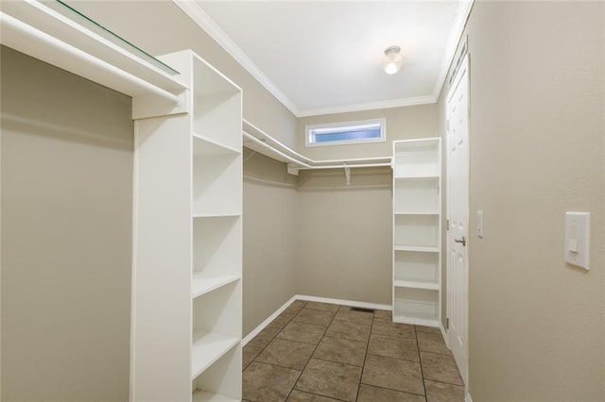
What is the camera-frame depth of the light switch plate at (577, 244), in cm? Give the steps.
Edges: (577, 211), (577, 267)
True size across the view ≈ 13.9 cm
Size in pixels = 267 - 211 = 56 px
Focal length ≈ 260 px
Depth = focal length × true size / size in pixels = 260 × 13.9 / 56 = 64.5 cm
